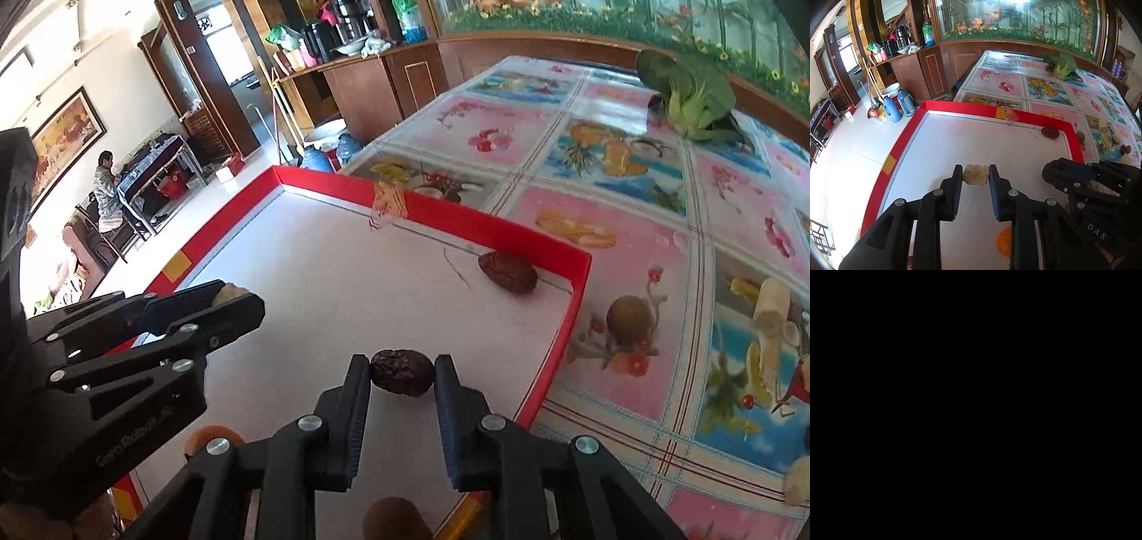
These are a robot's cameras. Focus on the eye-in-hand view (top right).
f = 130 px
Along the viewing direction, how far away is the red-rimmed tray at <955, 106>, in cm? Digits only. 20.6
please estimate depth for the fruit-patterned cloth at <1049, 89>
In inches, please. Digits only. 11.3
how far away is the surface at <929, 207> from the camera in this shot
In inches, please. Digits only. 2.5
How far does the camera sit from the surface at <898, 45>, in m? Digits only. 1.001
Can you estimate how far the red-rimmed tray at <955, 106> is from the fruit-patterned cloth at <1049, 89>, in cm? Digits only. 25.9
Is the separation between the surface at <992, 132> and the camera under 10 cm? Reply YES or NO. NO.
